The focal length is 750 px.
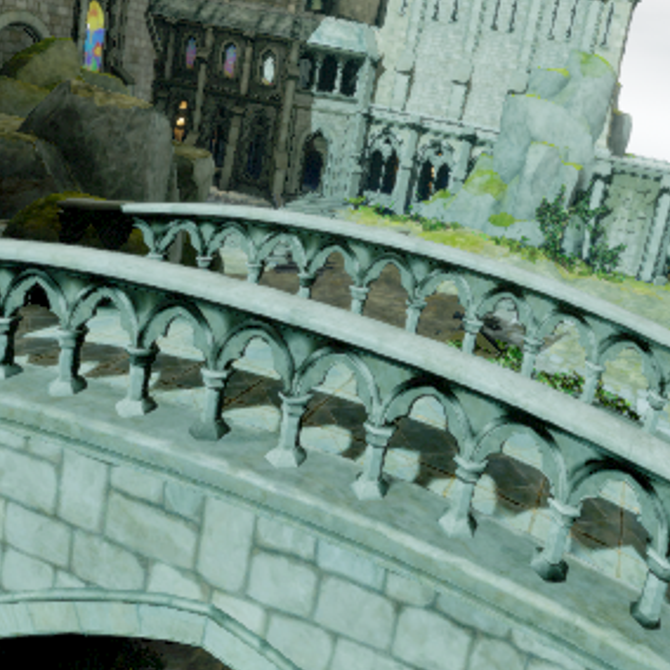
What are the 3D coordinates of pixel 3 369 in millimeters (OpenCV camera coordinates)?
(-2760, 229, 6695)

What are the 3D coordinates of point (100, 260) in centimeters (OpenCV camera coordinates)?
(-177, -61, 590)

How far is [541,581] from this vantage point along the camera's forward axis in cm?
513

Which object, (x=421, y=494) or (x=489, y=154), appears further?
(x=489, y=154)

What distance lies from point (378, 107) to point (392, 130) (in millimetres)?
1600

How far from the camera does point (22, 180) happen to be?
13770mm

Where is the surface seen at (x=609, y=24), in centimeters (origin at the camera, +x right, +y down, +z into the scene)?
(1463, -1655, 3726)

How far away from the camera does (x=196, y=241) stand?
929 cm

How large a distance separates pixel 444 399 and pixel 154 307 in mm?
2332

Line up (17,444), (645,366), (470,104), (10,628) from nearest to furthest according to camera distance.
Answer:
(17,444), (10,628), (645,366), (470,104)

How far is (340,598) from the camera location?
18.7ft

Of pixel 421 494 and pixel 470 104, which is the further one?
pixel 470 104

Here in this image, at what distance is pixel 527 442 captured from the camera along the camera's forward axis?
762cm

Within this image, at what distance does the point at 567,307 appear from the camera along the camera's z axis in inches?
303

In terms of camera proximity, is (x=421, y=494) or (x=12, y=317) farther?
(x=12, y=317)

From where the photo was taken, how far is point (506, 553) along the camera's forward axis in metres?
5.31

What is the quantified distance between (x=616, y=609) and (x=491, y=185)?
37000 millimetres

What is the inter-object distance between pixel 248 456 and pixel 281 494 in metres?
0.48

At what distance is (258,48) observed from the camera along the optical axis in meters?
41.2

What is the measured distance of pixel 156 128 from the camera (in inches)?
607

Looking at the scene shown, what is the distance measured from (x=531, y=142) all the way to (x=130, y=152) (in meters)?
27.8

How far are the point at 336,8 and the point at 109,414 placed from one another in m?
43.2

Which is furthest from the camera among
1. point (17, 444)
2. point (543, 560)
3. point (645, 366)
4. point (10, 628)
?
point (645, 366)
